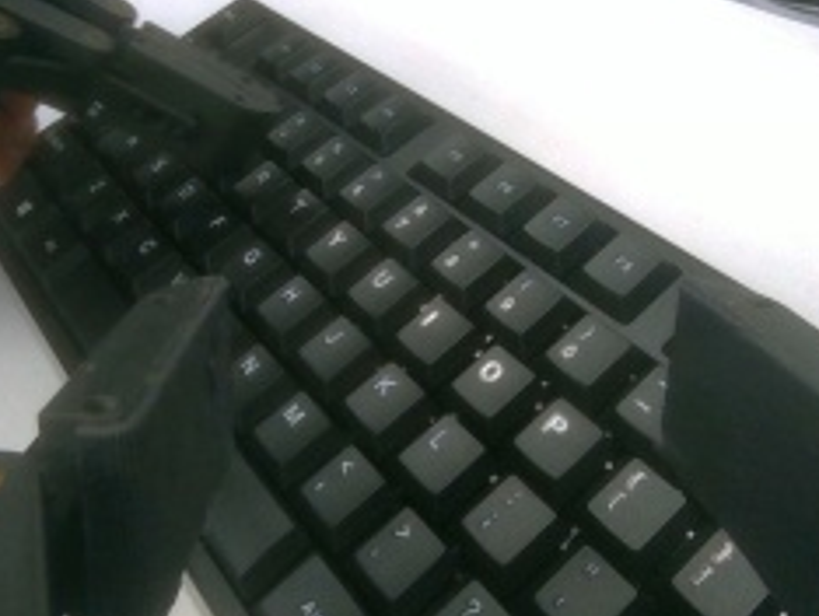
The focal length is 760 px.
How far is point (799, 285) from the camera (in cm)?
18.5
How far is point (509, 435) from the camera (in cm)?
15.7
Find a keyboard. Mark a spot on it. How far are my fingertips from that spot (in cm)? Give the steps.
Where the fingertips would meet: pixel (440, 321), depth ≈ 11.2 cm
Keyboard: pixel (460, 544), depth ≈ 14.6 cm
Ahead = object depth − fingertip depth = 14.6 − 11.2 = 3.4 cm
Right of the fingertips ≈ 0.7 cm
Down from the fingertips ≈ 4.5 cm
Total distance = √(ahead² + right² + down²) = √(3.4² + 0.7² + 4.5²) = 5.7 cm
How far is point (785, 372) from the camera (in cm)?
7.7
